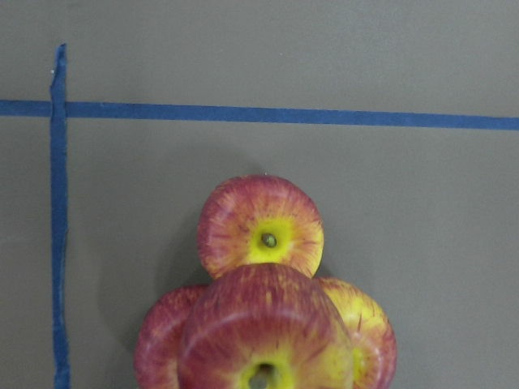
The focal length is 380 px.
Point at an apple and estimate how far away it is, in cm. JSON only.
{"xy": [258, 219], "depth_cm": 19.0}
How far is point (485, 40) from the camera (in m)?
0.273
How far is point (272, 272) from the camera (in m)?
0.152
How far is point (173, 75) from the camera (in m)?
0.238
